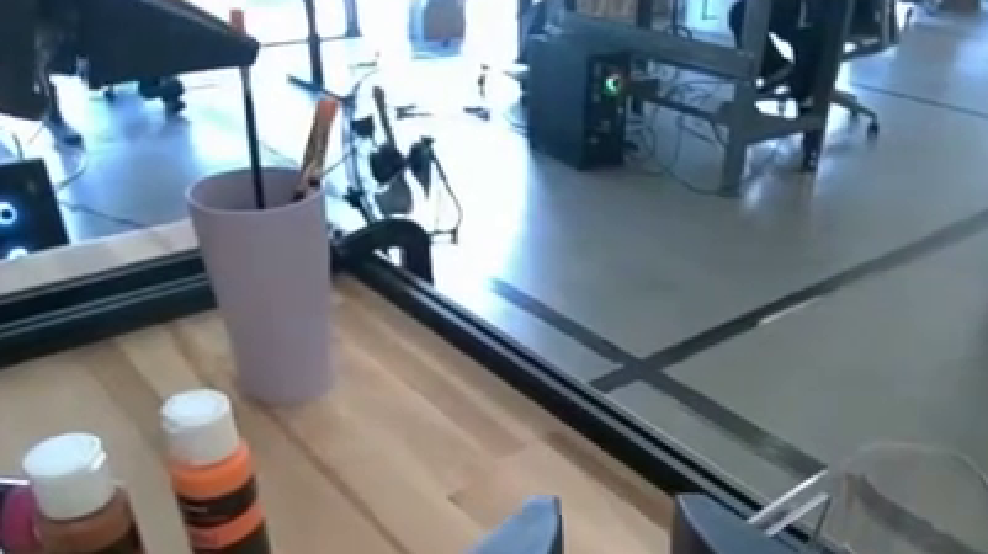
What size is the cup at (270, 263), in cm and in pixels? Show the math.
True size: about 14.6 cm
Endpoints: (247, 168), (305, 399)
Size in pixels = sqrt((305 - 247)^2 + (399 - 168)^2) = 238 px
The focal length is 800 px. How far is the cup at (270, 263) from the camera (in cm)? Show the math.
Distance from the camera = focal length * true size / size in pixels = 800 * 14.6 / 238 = 49.1 cm
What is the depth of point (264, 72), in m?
4.528
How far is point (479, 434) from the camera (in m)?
0.488
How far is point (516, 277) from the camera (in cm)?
264.3
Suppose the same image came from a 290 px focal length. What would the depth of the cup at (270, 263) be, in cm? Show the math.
Distance from the camera = focal length * true size / size in pixels = 290 * 14.6 / 238 = 17.8 cm
